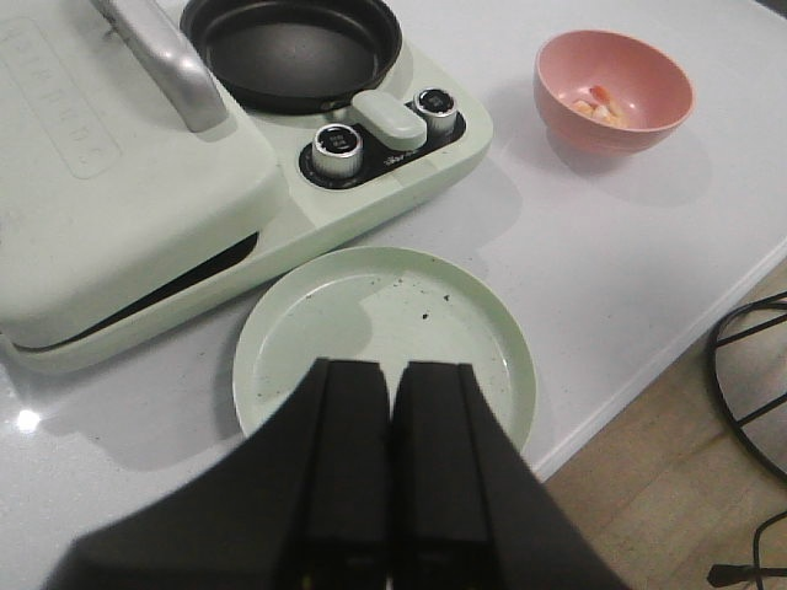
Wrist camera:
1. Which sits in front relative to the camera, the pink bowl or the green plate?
The green plate
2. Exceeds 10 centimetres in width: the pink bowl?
Yep
